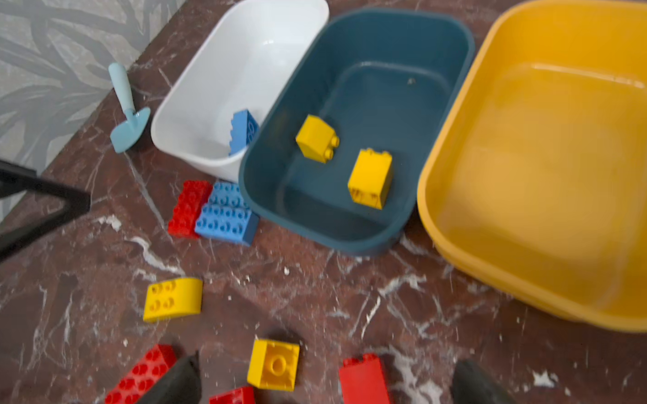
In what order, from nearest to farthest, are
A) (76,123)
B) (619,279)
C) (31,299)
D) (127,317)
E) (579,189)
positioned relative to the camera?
(619,279)
(579,189)
(127,317)
(31,299)
(76,123)

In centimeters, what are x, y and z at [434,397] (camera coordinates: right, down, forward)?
(8.3, 13.7, 23.4)

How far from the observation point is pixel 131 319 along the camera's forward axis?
0.34m

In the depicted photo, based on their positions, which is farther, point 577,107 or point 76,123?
point 76,123

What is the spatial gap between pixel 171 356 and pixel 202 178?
19.3 centimetres

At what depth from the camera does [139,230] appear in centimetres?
39.2

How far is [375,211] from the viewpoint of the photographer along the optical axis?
305mm

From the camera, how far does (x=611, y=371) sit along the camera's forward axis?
213mm

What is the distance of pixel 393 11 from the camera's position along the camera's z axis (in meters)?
0.32

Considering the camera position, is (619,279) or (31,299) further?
(31,299)

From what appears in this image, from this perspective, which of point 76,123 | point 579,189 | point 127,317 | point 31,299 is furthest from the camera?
point 76,123

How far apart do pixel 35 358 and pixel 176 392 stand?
0.42 meters

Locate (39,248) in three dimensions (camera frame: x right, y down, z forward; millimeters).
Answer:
(-398, 60, 433)

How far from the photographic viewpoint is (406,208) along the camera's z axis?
231 mm

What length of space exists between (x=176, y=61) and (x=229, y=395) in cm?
49.9

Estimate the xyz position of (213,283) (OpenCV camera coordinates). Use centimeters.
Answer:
(-11.6, 8.1, 33.0)

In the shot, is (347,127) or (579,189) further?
(347,127)

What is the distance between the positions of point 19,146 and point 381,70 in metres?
0.62

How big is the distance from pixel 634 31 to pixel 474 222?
0.20 meters

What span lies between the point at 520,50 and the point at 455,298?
23.3 cm

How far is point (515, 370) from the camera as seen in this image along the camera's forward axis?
22.7 cm

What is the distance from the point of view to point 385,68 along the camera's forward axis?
375 mm

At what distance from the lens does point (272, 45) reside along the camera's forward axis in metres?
0.46
